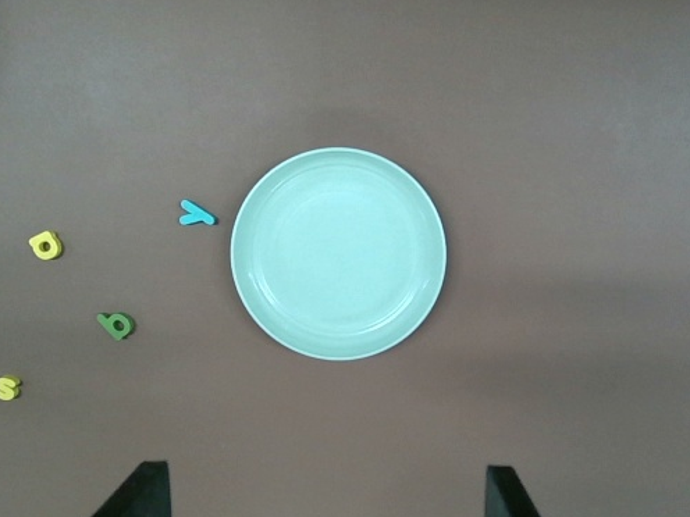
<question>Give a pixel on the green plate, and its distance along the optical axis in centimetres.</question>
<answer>[338, 253], 51.7 cm</answer>
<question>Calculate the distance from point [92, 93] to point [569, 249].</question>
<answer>~47.2 cm.</answer>
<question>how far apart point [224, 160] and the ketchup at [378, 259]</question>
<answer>This photo doesn't show any ketchup.</answer>
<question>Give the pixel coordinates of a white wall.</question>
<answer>There isn't a white wall in this view.</answer>
